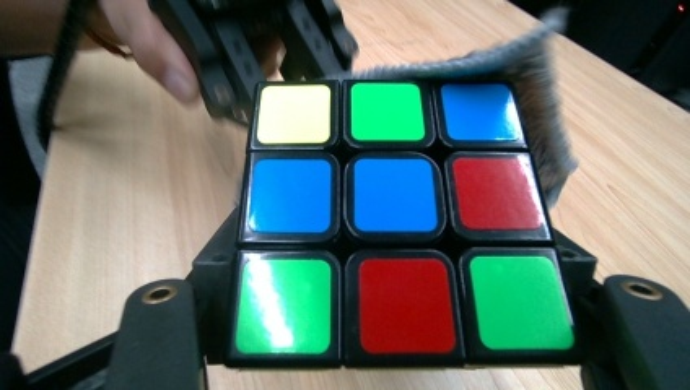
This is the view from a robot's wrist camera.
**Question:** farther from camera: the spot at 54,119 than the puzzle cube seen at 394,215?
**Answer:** yes

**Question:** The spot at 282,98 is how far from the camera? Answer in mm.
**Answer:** 84 mm

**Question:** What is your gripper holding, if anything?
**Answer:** A puzzle cube.

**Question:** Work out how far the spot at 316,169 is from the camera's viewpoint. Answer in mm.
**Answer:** 77 mm

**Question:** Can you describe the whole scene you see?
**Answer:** A puzzle cube with colourful squares is in the foreground, above a light wood-grain surface. Behind it are a blurry grey cloth-like item and a black mechanical part with a person's hand beside it at the upper left.

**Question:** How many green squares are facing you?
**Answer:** There are three green squares facing you.

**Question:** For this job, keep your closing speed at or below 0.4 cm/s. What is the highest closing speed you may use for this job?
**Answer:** The highest closing speed allowed is 0.4 cm/s.

